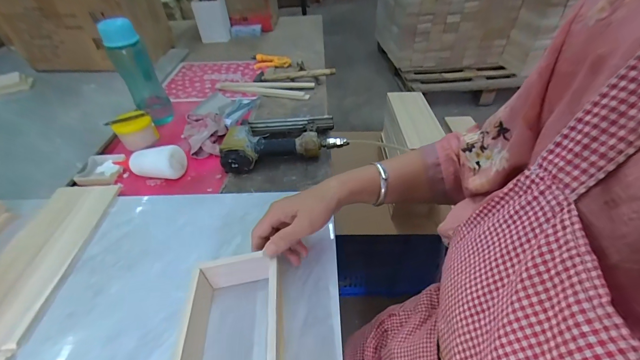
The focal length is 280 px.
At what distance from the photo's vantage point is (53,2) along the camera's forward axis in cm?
77.6

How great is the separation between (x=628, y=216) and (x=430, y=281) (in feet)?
3.152

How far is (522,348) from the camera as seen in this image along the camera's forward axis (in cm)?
14.4

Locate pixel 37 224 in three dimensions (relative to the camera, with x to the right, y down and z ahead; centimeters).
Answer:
(-48.9, 7.6, 48.8)

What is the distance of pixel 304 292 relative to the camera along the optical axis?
37.5 centimetres

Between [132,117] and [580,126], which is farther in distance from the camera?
[132,117]

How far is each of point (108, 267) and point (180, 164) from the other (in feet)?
0.729

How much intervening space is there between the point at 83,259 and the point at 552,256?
56.1cm

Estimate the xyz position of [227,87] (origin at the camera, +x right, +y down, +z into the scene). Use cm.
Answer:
(-27.8, -27.8, 84.7)

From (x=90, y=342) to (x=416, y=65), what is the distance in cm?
234.8

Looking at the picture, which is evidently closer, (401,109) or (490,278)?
(490,278)

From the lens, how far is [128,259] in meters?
0.417

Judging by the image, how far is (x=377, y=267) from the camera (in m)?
0.957

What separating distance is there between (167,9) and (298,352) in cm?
225.5

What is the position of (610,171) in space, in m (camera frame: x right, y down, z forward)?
(0.148, -0.004, 0.143)

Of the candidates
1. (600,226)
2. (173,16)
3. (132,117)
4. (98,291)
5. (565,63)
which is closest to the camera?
(600,226)

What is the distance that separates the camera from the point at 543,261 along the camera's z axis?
0.150m

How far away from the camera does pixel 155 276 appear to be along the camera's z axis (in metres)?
0.397

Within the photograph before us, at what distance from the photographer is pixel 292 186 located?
21.04 inches

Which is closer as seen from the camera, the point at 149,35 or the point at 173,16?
the point at 149,35

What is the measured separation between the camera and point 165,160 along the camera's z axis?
551 mm

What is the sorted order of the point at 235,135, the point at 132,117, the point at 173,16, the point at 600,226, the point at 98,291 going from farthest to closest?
the point at 173,16 > the point at 132,117 > the point at 235,135 > the point at 98,291 > the point at 600,226

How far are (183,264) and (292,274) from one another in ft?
0.525
